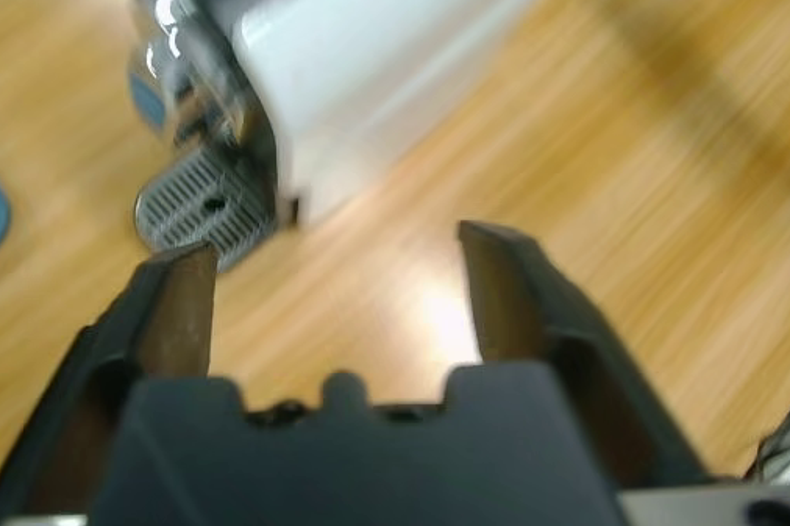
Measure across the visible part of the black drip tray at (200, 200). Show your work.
Real size ≈ 8.2 cm
Opposite edges: (166, 170), (237, 259)
Size in pixels = sqrt((237 - 166)^2 + (259 - 170)^2) = 114 px
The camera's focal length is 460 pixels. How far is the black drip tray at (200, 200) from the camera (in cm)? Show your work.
Depth = focal length * real size / size in pixels = 460 * 8.2 / 114 = 33.1 cm
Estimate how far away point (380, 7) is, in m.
0.18
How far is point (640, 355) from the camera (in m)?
0.38
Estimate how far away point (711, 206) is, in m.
0.41
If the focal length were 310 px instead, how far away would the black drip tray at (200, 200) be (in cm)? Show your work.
Depth = focal length * real size / size in pixels = 310 * 8.2 / 114 = 22.3 cm
